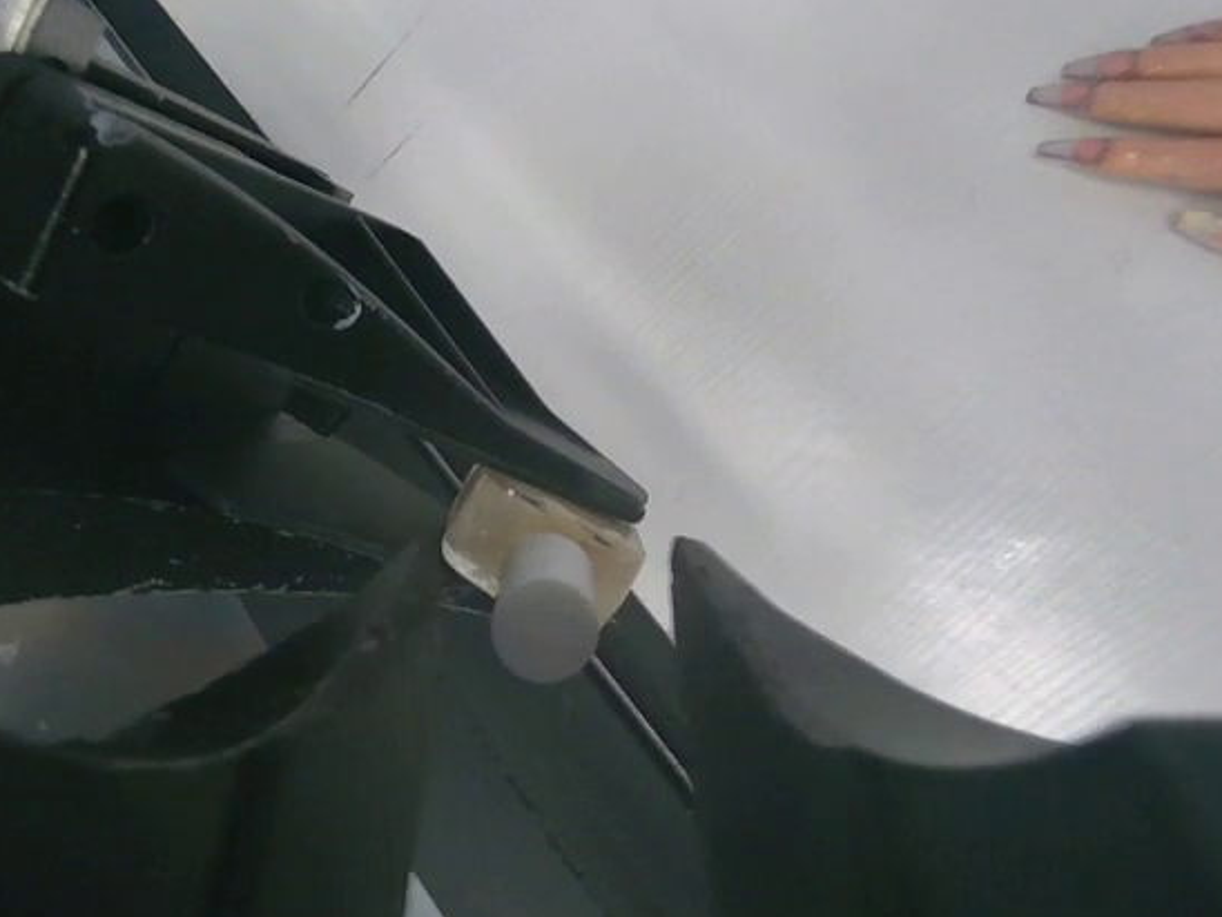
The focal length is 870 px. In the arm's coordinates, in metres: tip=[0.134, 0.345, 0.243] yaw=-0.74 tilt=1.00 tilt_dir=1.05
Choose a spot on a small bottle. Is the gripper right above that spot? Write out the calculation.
Small bottle: at (558, 565)
Where the gripper would land: (556, 558)
Offset right in the picture: about 0.004 m
Offset up in the picture: about 0.000 m
Picture right, in the arm's axes = (cos(yaw), sin(yaw)) = (cos(-0.74), sin(-0.74)) = (0.738, -0.674)
Picture up, in the arm's axes = (-sin(yaw), cos(yaw)) = (0.674, 0.738)
Move = offset right * picture right + offset up * picture up = 0.004 * (0.738, -0.674) + 0.000 * (0.674, 0.738) = (0.003, -0.003) m
New position = tip + move = (0.134, 0.345) + (0.003, -0.003) = (0.137, 0.342) m
Length of the move = sqrt(0.003^2 + (-0.003)^2) = 0.004 m
Lined up (within 0.02 m)? 0.004 < 0.02, so yes
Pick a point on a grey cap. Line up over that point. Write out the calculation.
Grey cap: at (545, 612)
Where the gripper would land: (556, 558)
Offset right in the picture: about 0.004 m
Offset up in the picture: about -0.007 m
Picture right, in the arm's axes = (cos(yaw), sin(yaw)) = (cos(-0.74), sin(-0.74)) = (0.738, -0.674)
Picture up, in the arm's axes = (-sin(yaw), cos(yaw)) = (0.674, 0.738)
Move = offset right * picture right + offset up * picture up = 0.004 * (0.738, -0.674) + (-0.007) * (0.674, 0.738) = (-0.002, -0.008) m
New position = tip + move = (0.134, 0.345) + (-0.002, -0.008) = (0.132, 0.337) m
Length of the move = sqrt((-0.002)^2 + (-0.008)^2) = 0.008 m
Lined up before moving (within 0.02 m)? 0.008 < 0.02, so yes
